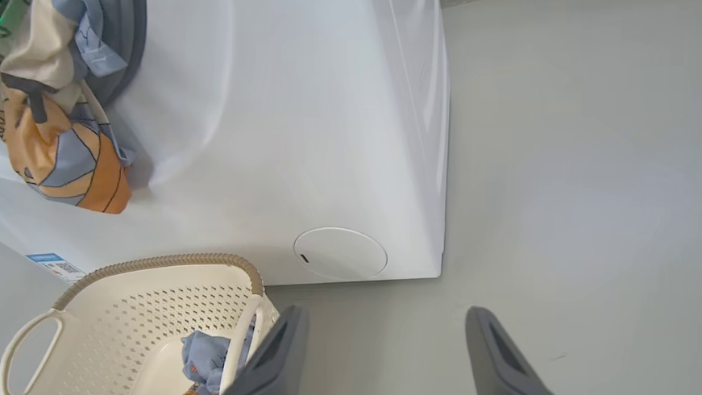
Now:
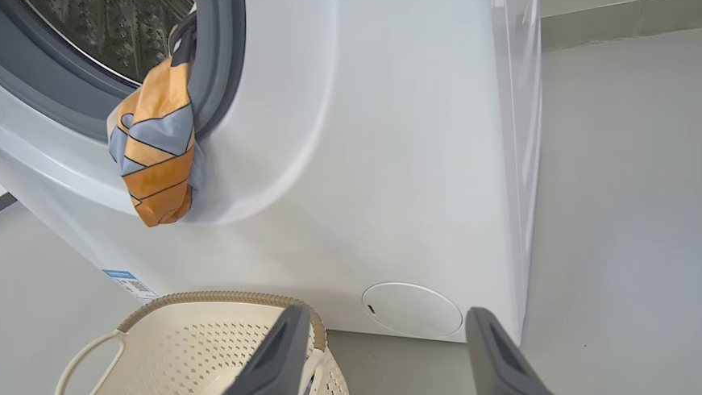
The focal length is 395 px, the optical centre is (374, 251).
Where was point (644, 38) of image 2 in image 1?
out of view
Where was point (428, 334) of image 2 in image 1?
[360, 276]
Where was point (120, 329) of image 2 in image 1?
[56, 307]
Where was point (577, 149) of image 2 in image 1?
[483, 98]
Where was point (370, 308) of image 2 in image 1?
[303, 257]
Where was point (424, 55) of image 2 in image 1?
[312, 7]
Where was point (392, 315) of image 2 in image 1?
[325, 262]
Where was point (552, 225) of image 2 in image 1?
[464, 168]
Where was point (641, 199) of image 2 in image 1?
[538, 138]
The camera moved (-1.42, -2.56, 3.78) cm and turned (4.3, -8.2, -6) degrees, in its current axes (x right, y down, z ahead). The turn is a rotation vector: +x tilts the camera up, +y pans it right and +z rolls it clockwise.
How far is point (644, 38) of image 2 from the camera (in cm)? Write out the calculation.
In image 1: out of view, so can't triangulate
Depth ≈ 74.3 cm
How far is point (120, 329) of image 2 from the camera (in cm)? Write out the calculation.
In image 1: (56, 307)
Lens distortion: too large to triangulate
Depth ≈ 45.6 cm
